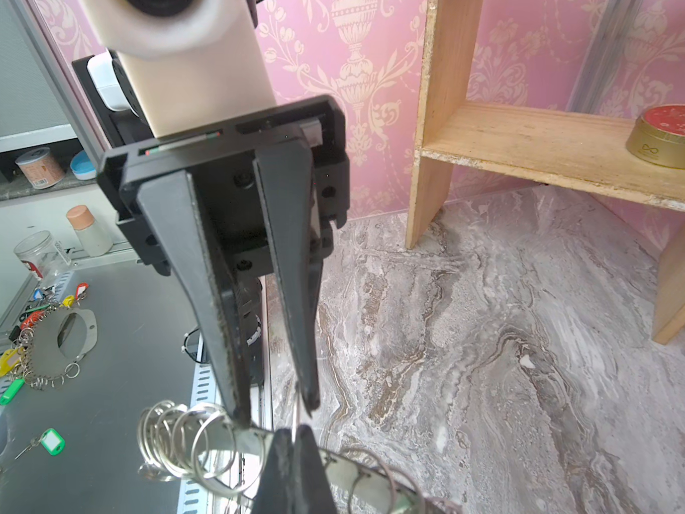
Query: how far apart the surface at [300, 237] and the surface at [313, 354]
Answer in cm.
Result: approx 3.4 centimeters
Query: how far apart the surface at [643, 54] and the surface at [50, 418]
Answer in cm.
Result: approx 118.5 centimeters
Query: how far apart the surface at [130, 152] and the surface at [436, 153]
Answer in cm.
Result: approx 52.2 centimeters
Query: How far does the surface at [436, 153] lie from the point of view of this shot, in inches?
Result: About 22.7 inches.
